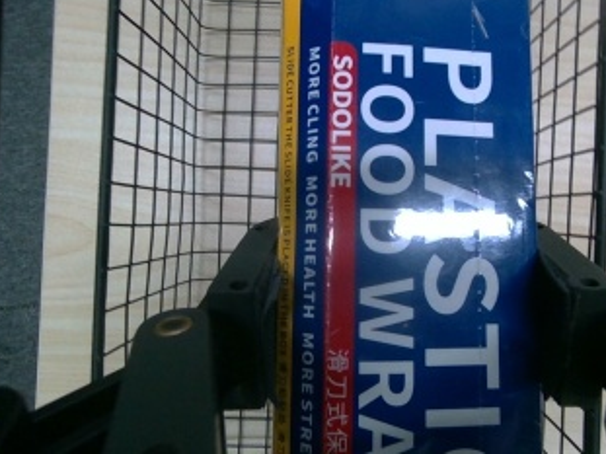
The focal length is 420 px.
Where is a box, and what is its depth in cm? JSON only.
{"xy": [408, 378], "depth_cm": 7.5}
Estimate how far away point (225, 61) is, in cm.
19.6
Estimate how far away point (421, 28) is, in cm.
8.1
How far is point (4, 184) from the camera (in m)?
0.825
